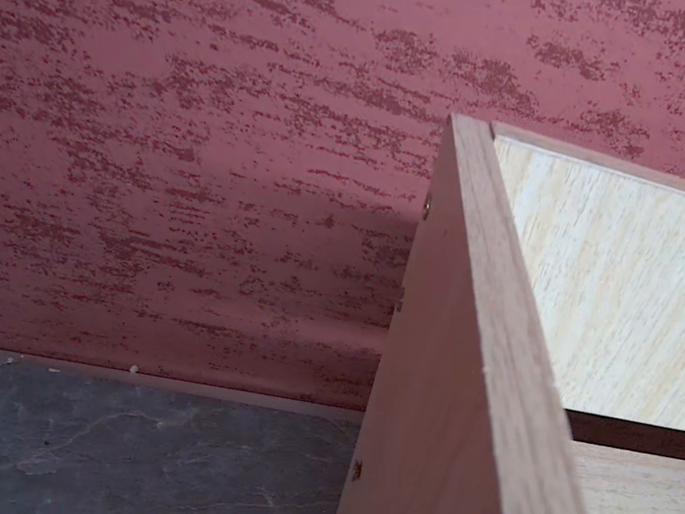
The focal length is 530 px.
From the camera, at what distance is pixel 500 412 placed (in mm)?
69

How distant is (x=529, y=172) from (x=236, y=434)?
1.351 ft

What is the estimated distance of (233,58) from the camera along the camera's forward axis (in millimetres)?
391

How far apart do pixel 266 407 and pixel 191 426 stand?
6.6 centimetres

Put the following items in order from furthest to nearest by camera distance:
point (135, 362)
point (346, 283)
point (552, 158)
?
1. point (135, 362)
2. point (346, 283)
3. point (552, 158)

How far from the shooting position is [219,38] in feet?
1.26

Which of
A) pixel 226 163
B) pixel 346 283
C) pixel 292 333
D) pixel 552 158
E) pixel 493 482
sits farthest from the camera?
pixel 292 333

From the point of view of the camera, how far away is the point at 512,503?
2.25 inches

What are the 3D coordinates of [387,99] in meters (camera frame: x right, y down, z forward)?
(0.035, -0.100, 0.388)

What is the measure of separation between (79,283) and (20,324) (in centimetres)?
7.9

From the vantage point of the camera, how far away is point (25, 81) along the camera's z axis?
420 millimetres

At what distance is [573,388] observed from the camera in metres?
0.18

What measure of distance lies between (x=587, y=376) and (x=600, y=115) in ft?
0.84

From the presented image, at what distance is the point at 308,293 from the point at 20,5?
25.7 cm

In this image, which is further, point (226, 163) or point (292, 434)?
point (292, 434)

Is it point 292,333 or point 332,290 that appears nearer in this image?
point 332,290

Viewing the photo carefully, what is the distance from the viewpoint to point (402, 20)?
0.36 meters

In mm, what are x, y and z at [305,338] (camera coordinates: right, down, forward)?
(-31, 75, 516)

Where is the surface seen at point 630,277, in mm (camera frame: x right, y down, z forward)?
(90, 6, 153)

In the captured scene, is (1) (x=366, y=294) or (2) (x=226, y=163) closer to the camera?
(2) (x=226, y=163)

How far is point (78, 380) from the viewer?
512 mm

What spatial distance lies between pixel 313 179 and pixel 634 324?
300 mm

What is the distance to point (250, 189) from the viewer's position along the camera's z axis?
440mm
